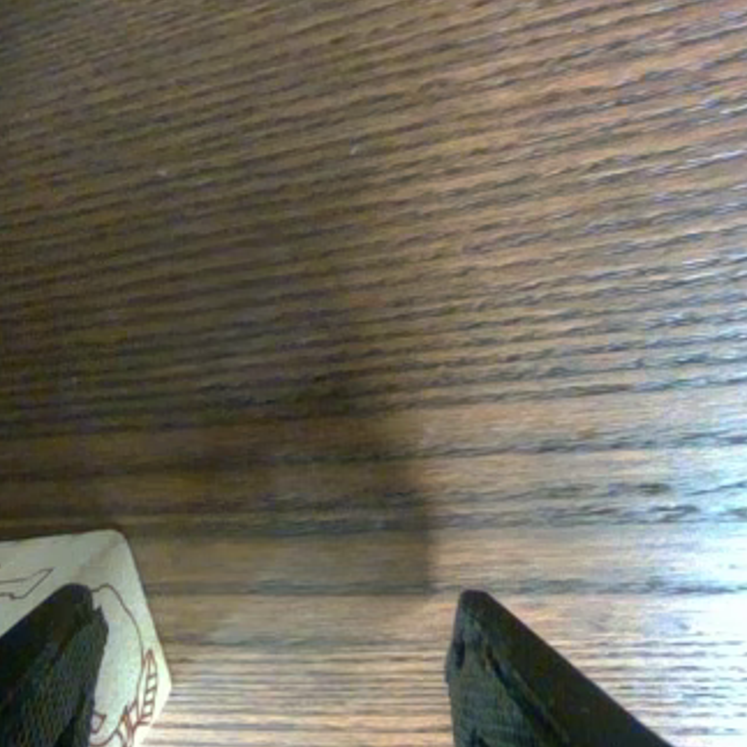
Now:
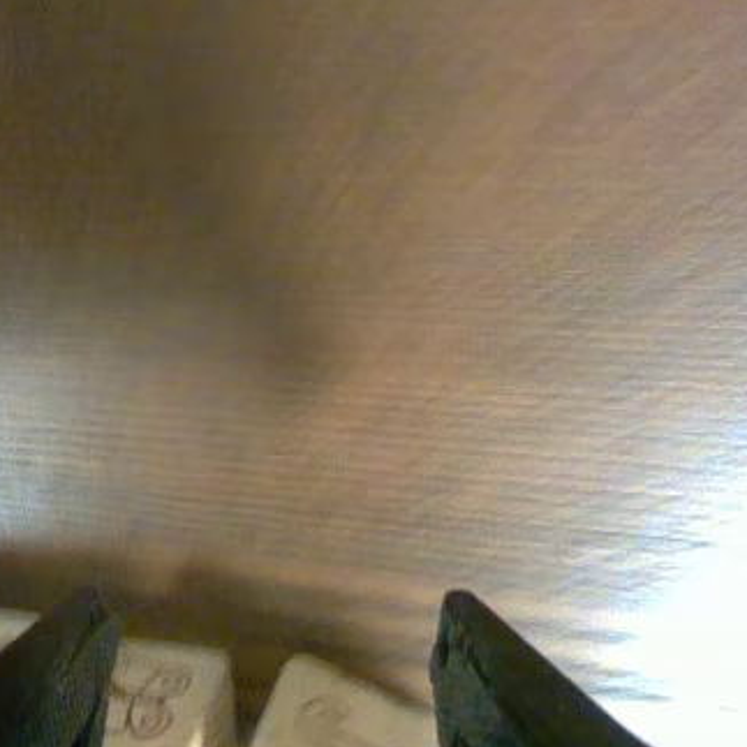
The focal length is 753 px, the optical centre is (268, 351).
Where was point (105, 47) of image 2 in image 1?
out of view
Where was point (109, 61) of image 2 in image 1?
out of view
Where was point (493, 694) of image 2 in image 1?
on the gripper
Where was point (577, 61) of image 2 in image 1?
out of view
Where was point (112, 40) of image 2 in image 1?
out of view
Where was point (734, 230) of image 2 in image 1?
out of view
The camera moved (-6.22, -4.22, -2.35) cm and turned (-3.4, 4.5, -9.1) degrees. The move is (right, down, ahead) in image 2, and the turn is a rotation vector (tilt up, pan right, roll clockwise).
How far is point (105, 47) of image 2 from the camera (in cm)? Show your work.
Same point in image 1: out of view, so can't triangulate
Estimated depth ≈ 12.7 cm
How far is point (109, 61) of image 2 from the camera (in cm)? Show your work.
Same point in image 1: out of view, so can't triangulate
Estimated depth ≈ 12.7 cm
